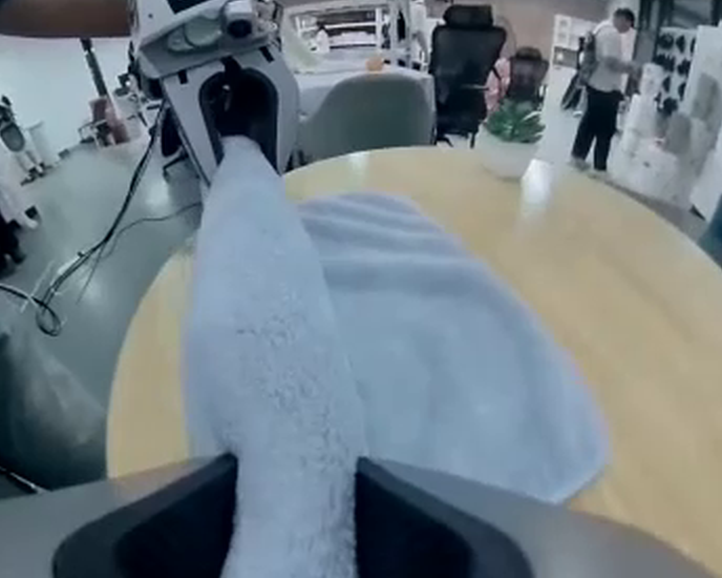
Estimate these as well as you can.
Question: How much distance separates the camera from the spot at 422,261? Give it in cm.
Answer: Close to 23.5 cm.

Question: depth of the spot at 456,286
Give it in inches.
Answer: Estimated at 8.7 in.

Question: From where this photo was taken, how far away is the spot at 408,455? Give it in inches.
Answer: Estimated at 5.9 in.

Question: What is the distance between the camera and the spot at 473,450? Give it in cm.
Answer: I'd say 14.8 cm.

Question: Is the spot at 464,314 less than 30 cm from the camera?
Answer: Yep.

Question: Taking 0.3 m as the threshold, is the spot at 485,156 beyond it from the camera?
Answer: Yep.

